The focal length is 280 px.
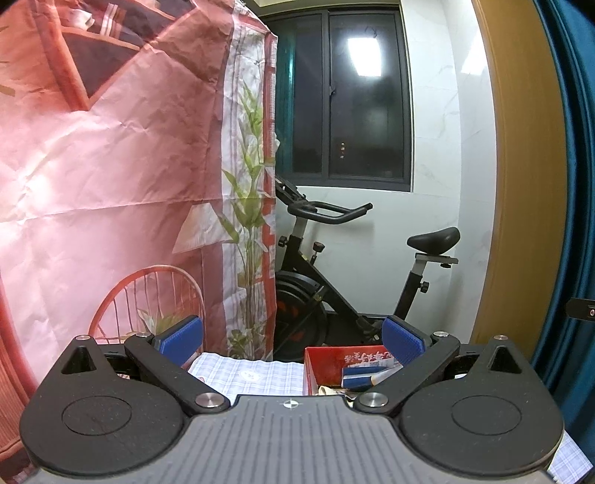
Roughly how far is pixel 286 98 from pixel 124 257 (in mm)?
1566

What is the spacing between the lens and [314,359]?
0.608 m

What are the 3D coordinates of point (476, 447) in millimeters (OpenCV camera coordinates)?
(37, 39, 36)

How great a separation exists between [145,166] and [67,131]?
208 mm

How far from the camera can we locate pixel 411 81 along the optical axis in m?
1.227

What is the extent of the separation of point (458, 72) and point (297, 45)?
3.479ft

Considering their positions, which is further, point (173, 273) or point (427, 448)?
point (173, 273)

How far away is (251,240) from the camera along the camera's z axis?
1030 millimetres

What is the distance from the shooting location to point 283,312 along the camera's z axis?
1381 millimetres

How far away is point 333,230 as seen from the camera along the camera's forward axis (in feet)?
5.014

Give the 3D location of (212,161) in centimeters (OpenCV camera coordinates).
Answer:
(-22.9, -26.3, 75.1)

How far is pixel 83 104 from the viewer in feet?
1.111

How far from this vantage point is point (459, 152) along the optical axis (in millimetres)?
1214

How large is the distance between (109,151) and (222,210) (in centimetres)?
43.8

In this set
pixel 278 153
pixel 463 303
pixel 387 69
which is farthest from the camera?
pixel 278 153

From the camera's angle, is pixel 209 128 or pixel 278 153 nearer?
pixel 209 128

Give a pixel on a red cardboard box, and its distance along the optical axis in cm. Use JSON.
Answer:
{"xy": [327, 359], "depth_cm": 60.9}

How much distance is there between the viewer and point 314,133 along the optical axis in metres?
1.609
